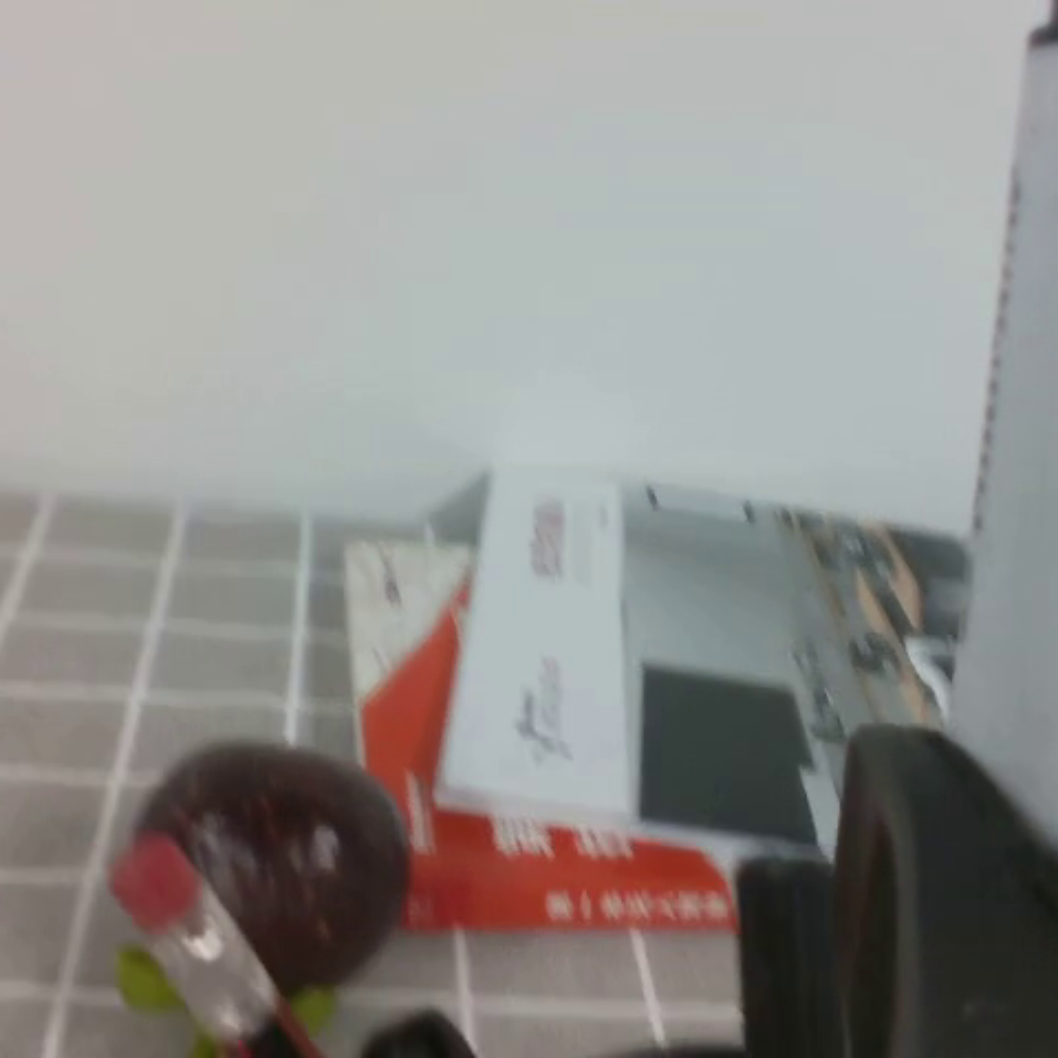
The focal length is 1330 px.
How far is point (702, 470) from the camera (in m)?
0.542
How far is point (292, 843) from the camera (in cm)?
30.4
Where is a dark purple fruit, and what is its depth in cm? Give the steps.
Position in the image: (296, 838)
Opposite edges: (206, 750), (381, 943)
Apparent size = √((381 - 206)² + (943 - 750)²) = 261 px
True size ≈ 6.2 cm
Depth = focal length · true size / apparent size = 1330 · 6.2 / 261 = 31.6 cm
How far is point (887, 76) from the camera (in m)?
0.454
